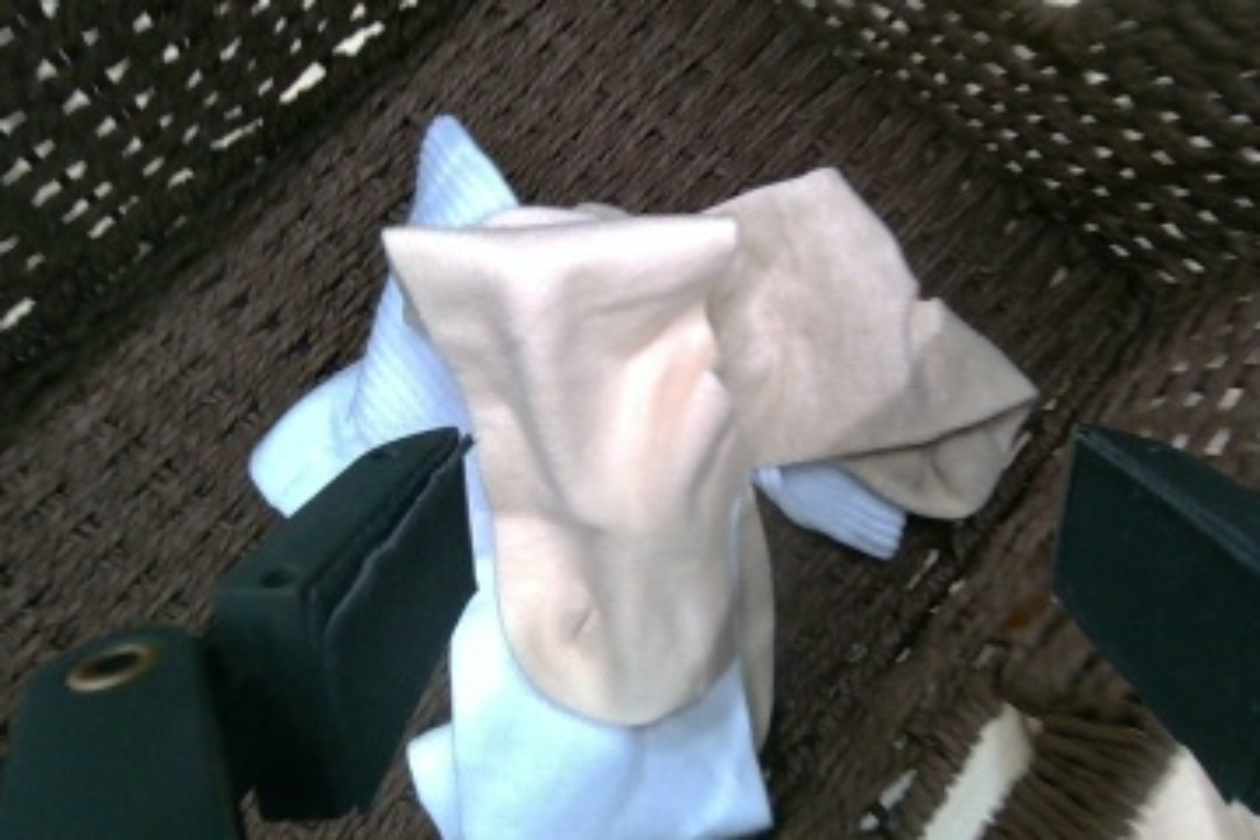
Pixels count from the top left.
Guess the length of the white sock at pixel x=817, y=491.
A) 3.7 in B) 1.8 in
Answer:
B
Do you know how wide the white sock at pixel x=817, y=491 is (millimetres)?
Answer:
19 mm
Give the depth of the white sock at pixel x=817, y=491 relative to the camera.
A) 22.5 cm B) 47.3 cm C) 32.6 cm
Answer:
A
